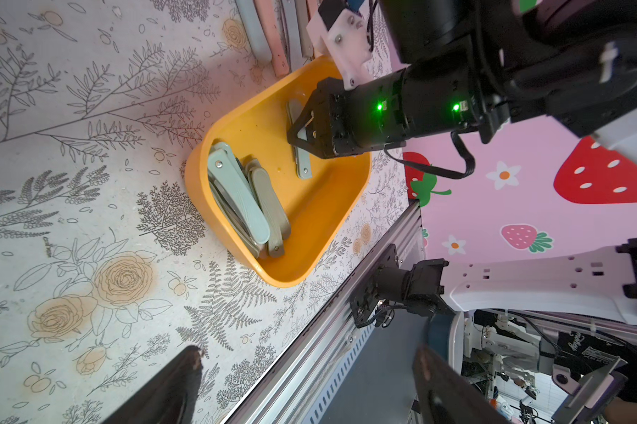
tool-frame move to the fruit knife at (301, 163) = left: 2 cm, up: 1 cm and forward: 26 cm
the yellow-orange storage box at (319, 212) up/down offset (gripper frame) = down: 5 cm
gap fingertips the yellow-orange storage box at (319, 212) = 23 cm
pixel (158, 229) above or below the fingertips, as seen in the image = above
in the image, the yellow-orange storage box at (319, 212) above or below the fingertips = above
